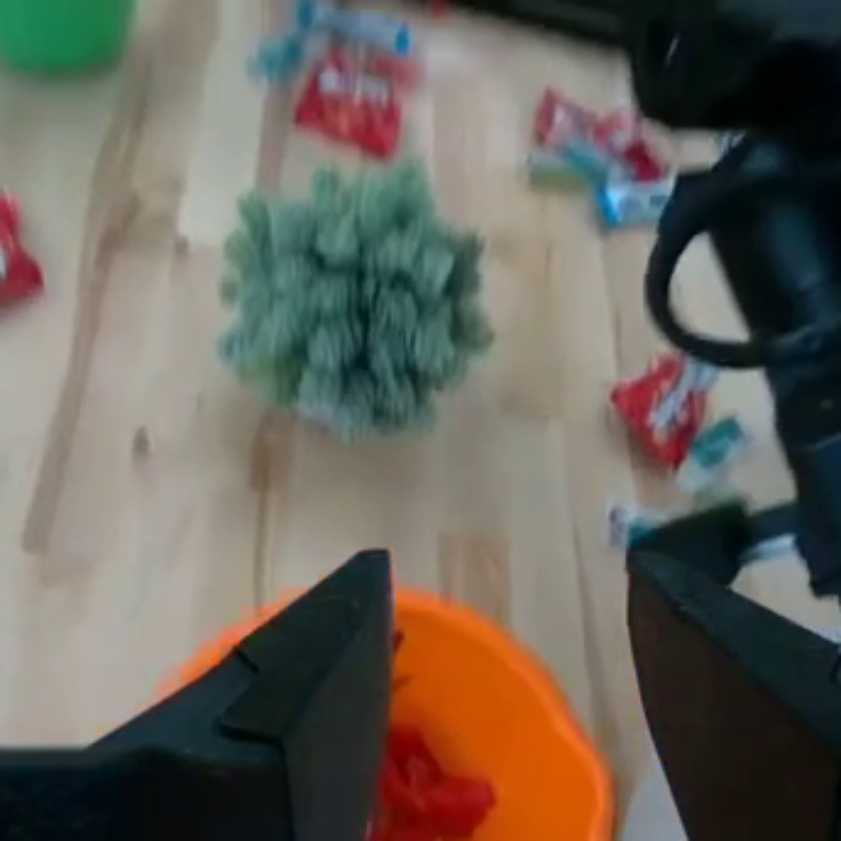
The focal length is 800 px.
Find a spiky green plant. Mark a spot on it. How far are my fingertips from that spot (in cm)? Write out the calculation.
Where the fingertips would meet: at (515, 586), depth: about 11.0 cm
Spiky green plant: at (355, 338), depth: about 38.2 cm
Ahead = object depth - fingertip depth = 38.2 - 11.0 = 27.2 cm
Right of the fingertips: about -5.2 cm
Down from the fingertips: about -7.2 cm
Distance = sqrt(ahead^2 + right^2 + down^2) = sqrt(27.2^2 + (-5.2)^2 + (-7.2)^2) = 28.6 cm
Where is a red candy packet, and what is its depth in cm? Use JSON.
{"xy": [661, 399], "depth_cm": 52.3}
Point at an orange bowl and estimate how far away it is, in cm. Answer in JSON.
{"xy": [475, 695], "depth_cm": 32.6}
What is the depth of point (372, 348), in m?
0.38
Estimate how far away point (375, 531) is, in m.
0.46
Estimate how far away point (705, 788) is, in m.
0.08
